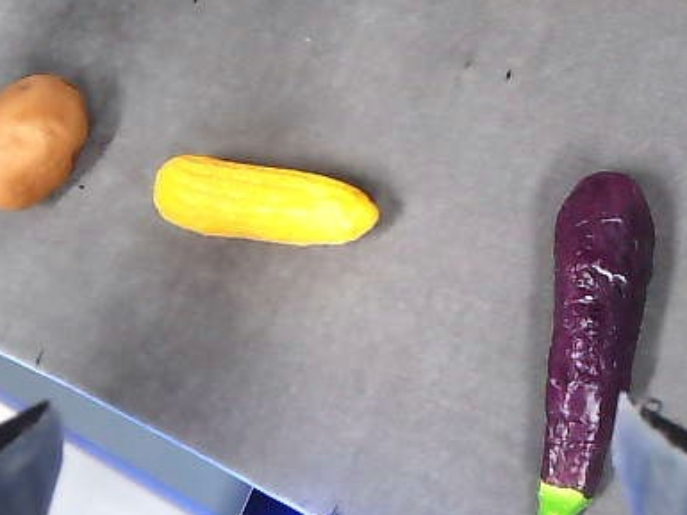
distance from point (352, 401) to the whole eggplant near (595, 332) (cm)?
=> 13.7
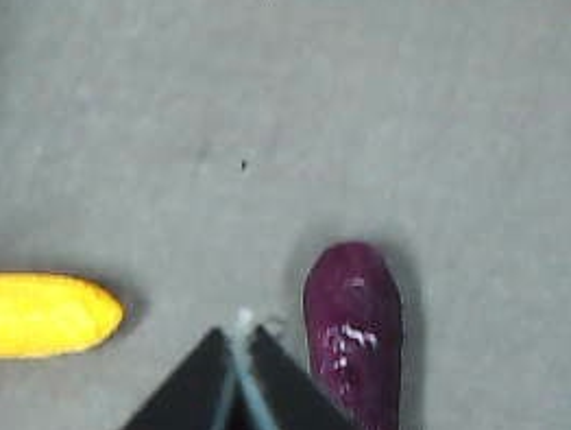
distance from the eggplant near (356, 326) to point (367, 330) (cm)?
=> 0.5
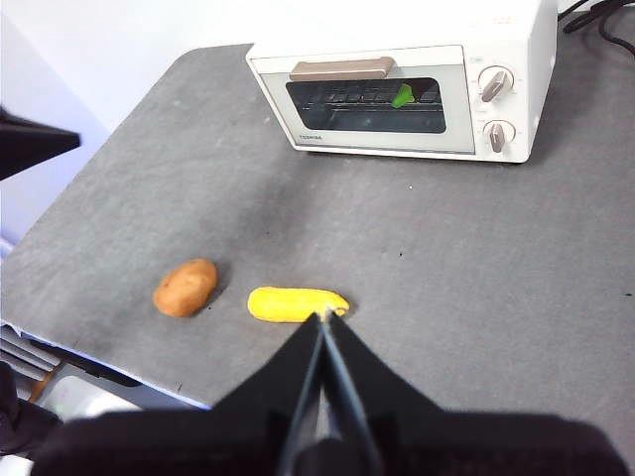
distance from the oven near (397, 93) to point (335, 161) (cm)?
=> 17.8
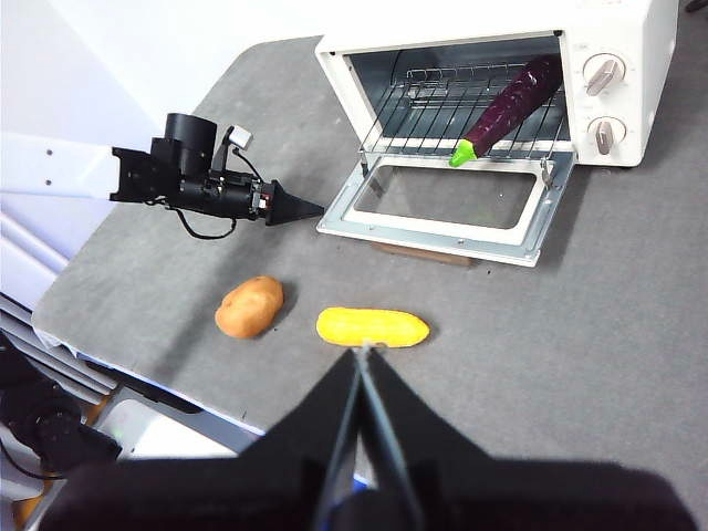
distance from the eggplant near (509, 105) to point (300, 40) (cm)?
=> 69.8
